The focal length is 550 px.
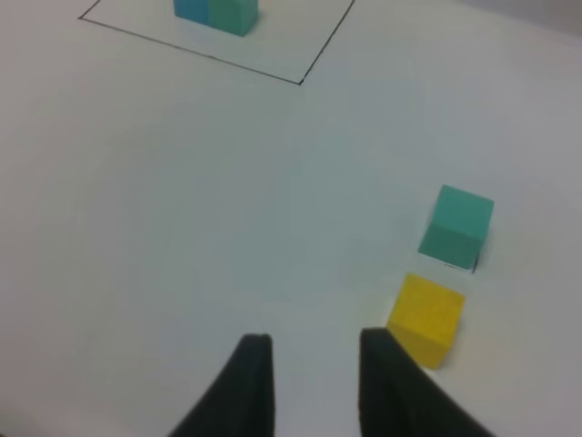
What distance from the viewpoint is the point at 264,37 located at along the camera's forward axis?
0.591 metres

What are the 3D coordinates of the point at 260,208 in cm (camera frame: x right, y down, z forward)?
(-2.6, -0.9, 45.1)

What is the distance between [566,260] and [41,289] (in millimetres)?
396

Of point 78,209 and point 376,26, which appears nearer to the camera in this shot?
point 78,209

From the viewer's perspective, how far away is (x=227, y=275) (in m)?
0.410

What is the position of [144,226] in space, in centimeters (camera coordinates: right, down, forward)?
(-11.6, 0.6, 43.2)

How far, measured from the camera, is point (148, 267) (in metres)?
0.409

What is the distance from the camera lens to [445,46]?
1.987ft

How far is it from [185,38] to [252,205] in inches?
9.11

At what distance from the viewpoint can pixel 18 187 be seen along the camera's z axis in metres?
0.446

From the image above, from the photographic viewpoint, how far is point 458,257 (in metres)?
0.422

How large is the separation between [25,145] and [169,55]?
6.64 inches

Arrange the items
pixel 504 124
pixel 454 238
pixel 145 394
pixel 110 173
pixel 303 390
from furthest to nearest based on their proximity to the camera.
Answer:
pixel 504 124 → pixel 110 173 → pixel 454 238 → pixel 303 390 → pixel 145 394

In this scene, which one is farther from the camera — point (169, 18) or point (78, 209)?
point (169, 18)

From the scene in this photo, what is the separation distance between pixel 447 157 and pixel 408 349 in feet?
0.665

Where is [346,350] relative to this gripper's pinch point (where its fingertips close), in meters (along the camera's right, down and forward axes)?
(0.034, 0.060, 0.261)

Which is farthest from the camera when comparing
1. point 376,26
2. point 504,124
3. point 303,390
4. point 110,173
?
point 376,26

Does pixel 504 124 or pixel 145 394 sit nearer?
pixel 145 394

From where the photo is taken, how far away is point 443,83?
0.567 meters

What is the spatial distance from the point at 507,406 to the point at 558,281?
365 millimetres

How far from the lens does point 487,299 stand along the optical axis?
0.414m

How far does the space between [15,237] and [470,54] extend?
0.478m

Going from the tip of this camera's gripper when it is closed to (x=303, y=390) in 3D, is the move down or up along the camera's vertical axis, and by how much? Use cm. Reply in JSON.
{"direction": "down", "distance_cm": 8.1}

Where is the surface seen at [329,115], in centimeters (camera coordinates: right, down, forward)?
(3.5, -9.9, 52.5)

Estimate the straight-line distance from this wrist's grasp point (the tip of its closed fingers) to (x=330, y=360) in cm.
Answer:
26.5

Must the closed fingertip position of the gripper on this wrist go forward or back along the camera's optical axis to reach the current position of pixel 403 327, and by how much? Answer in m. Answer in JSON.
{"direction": "forward", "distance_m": 0.237}

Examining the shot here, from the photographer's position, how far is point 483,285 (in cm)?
42.2
